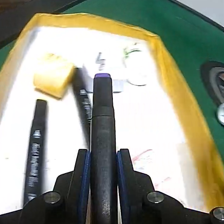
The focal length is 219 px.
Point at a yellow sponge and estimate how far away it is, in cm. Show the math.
Pixel: (52, 76)
Endpoints: (44, 94), (61, 56)
Size in the image = sqrt((61 - 44)**2 + (94 - 56)**2) = 42 px
True size ~ 3.9 cm
Depth = focal length * true size / size in the image = 219 * 3.9 / 42 = 20.3 cm
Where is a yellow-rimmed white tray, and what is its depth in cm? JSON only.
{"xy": [187, 96], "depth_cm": 21.4}
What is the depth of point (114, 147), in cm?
11.5
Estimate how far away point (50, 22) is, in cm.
27.4
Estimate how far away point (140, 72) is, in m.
0.254
